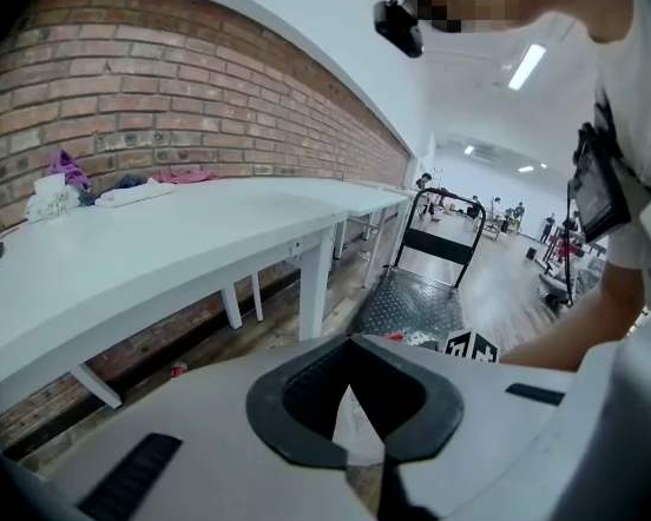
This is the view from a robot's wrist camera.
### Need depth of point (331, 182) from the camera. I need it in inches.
Roughly 41.2 in from the viewpoint.

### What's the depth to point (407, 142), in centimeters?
It's roughly 212.3 cm from the lens.

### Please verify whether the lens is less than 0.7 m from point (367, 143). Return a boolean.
false

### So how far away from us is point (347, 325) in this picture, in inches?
Somewhere near 40.5 in.

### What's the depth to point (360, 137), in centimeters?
Approximately 135.5 cm.

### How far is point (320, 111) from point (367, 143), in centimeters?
Close to 79.9 cm.

